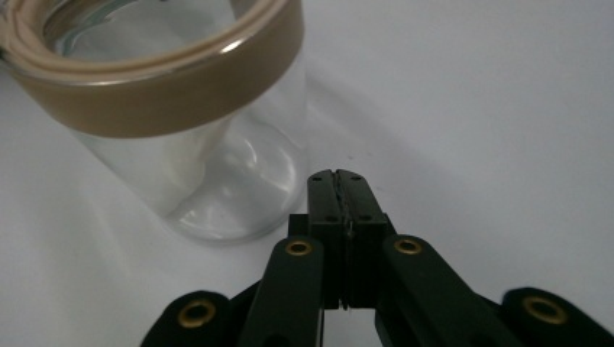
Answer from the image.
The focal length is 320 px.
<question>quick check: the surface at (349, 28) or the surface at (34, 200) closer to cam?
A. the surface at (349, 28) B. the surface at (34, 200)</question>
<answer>B. the surface at (34, 200)</answer>
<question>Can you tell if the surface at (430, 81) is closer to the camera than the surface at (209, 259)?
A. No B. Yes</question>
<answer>A. No</answer>
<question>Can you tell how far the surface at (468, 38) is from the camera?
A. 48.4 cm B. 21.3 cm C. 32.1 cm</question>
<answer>B. 21.3 cm</answer>
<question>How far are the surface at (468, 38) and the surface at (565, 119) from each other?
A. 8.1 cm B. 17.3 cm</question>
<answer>A. 8.1 cm</answer>
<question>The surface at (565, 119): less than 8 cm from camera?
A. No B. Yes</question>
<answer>A. No</answer>
